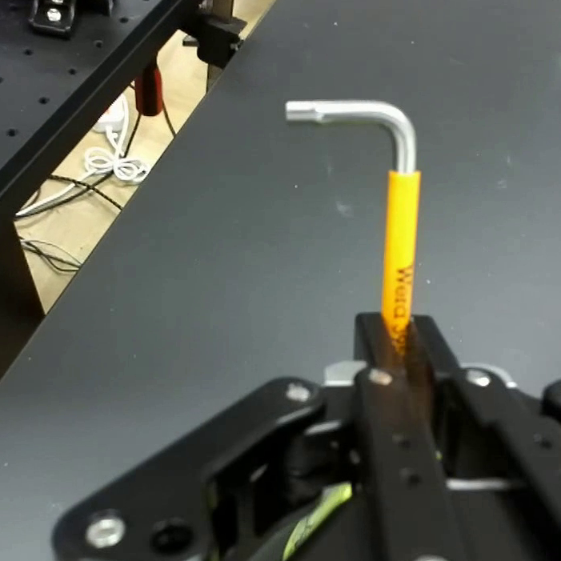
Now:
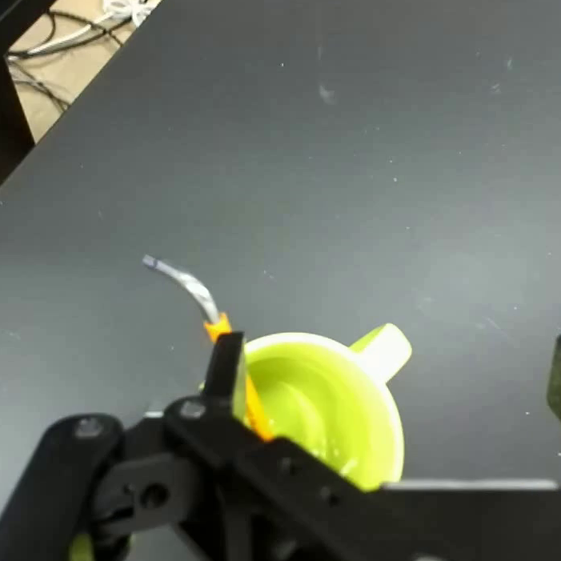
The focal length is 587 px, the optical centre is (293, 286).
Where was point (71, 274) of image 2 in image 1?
[111, 425]
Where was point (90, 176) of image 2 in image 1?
[120, 317]
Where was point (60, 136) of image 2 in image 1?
[85, 281]
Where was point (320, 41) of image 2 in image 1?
[327, 160]
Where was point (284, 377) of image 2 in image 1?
hidden
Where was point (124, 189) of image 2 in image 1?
[157, 326]
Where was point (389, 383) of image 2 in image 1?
hidden
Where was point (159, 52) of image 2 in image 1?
[175, 189]
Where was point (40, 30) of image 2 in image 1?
hidden
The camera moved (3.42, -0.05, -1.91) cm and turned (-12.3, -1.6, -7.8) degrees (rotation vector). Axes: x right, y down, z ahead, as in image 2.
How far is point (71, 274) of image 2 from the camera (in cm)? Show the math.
Same point in image 1: (111, 425)
Lens distortion: small
Without the rotation = (111, 425) rotated by (12.3, 1.6, 7.8) degrees = (124, 272)
Disparity in x = 124 - 71 = 53 px
Pixels from centre = 124 - 293 = -169 px
Depth = (focal length · move right - pixels from centre · move ahead) / disparity = (587 · 3.42 - (-169) · (-1.91)) / 53 = (2007.54 - 322.79) / 53 = 1684.75 / 53 = 31.8 cm
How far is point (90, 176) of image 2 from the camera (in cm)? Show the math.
Same point in image 1: (120, 317)
Lens distortion: small
Without the rotation = (120, 317) rotated by (12.3, 1.6, 7.8) degrees = (141, 168)
Disparity in x = 141 - 90 = 51 px
Pixels from centre = 141 - 293 = -152 px
Depth = (focal length · move right - pixels from centre · move ahead) / disparity = (587 · 3.42 - (-152) · (-1.91)) / 51 = (2007.54 - 290.32) / 51 = 1717.22 / 51 = 33.7 cm
